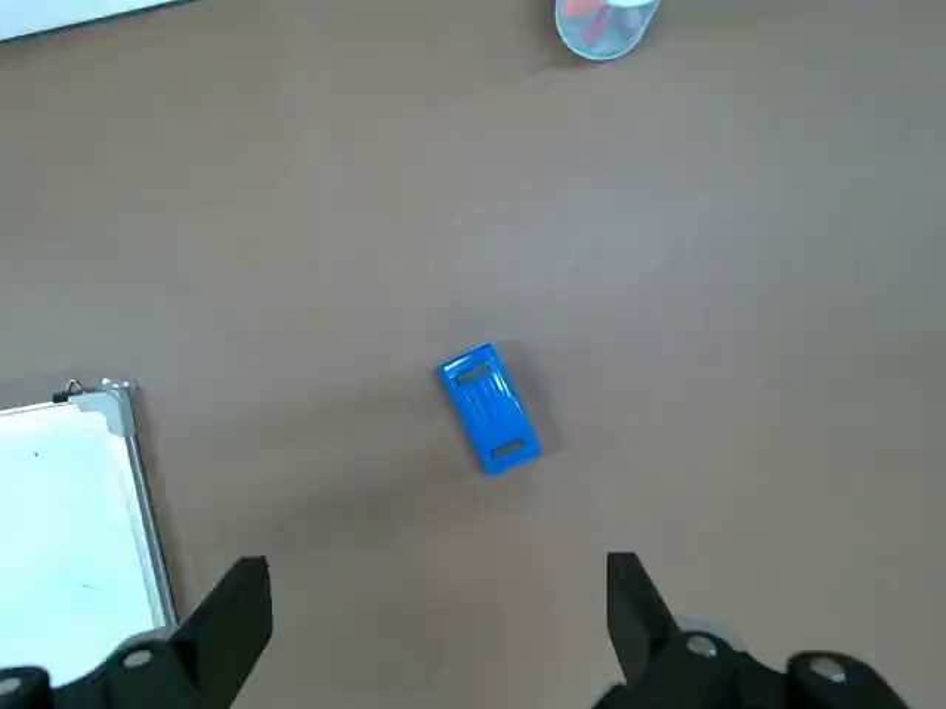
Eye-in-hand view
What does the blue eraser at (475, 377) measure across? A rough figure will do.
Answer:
approx. 5 cm
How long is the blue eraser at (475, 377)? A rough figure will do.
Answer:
approx. 10 cm
